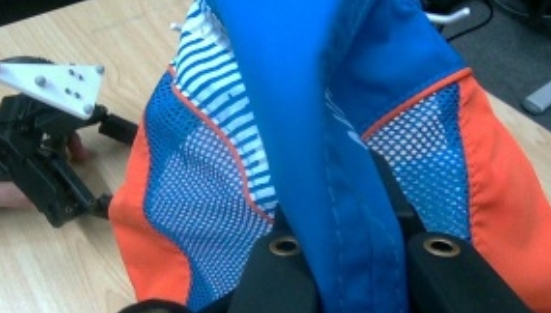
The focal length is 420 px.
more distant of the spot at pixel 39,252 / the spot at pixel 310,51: The spot at pixel 39,252
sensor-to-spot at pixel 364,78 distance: 4.8 inches
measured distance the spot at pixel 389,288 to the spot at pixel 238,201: 2.1 inches
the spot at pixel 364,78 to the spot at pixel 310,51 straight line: 1.6 inches
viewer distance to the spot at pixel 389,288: 2.7 inches
